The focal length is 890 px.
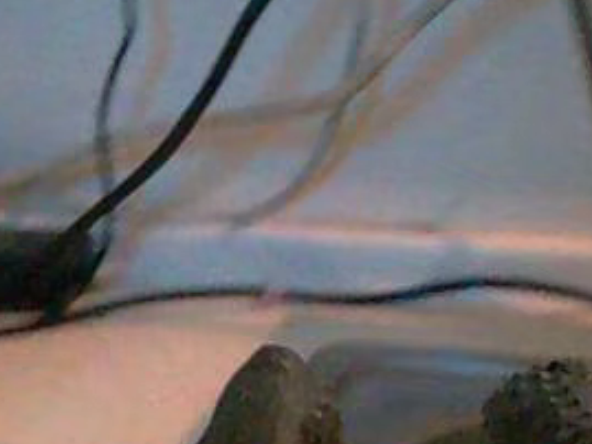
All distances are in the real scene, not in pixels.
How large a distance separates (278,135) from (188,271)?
91mm

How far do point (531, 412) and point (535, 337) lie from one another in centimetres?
34.2

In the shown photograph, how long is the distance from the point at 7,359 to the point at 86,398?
0.061 m

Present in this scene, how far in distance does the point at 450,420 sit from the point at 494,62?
0.168 m

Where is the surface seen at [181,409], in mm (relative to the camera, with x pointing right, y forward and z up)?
(-48, 370, -79)

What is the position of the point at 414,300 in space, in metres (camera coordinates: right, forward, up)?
(0.063, 0.462, -0.041)

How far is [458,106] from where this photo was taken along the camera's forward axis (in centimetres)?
42.7

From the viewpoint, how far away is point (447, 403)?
36.7 centimetres

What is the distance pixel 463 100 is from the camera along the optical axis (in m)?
0.425

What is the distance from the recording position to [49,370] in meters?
0.409

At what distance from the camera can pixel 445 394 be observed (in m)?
0.373

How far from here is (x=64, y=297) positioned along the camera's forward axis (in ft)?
1.538

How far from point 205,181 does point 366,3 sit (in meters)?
0.129

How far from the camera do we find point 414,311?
45.0cm

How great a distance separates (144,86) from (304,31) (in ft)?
0.289

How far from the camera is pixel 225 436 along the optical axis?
0.263 ft

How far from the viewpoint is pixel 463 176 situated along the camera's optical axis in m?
0.443

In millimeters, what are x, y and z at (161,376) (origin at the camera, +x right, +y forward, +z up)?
(-61, 400, -71)
